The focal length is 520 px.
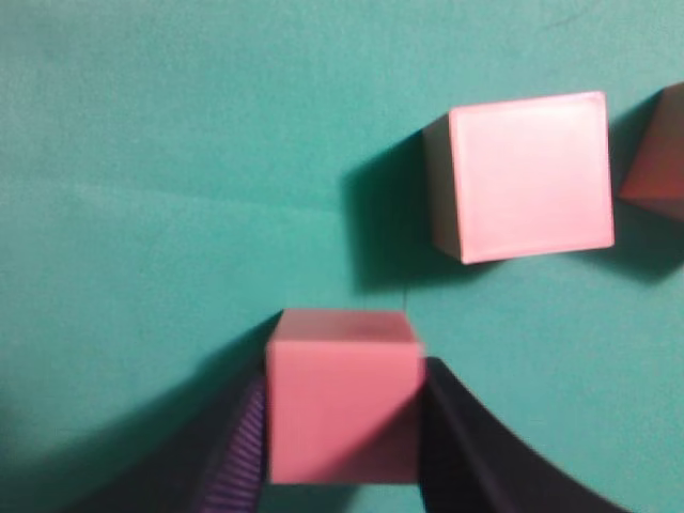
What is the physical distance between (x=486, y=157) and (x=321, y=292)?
5.5 cm

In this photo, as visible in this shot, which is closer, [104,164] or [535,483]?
[535,483]

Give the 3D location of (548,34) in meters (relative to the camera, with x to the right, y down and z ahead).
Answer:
(0.050, -0.050, 0.130)

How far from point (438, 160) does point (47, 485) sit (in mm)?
132

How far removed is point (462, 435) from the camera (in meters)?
0.08

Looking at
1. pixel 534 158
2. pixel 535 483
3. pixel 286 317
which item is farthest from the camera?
pixel 286 317

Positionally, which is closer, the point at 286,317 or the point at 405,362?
the point at 405,362

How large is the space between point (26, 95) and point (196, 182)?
4.6cm

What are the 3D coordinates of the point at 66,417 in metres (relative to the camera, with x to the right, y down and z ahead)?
(-0.072, 0.047, 0.138)

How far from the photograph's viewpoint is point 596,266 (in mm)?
137

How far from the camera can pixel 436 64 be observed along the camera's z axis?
0.427ft

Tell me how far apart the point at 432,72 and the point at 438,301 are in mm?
58

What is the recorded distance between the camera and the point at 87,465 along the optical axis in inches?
5.49

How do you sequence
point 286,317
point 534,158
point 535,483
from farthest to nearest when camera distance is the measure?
point 286,317
point 534,158
point 535,483

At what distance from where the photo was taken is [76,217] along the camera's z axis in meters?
0.13

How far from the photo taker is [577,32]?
0.13 metres

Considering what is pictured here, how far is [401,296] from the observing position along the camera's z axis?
0.446 feet

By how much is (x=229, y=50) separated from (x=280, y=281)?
0.06m

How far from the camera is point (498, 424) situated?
8.7 cm

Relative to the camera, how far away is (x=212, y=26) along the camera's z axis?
0.421 feet

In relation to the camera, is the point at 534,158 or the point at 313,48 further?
the point at 313,48

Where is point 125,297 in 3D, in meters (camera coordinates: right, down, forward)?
(-0.056, 0.015, 0.135)

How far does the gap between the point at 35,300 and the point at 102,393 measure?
0.03 meters
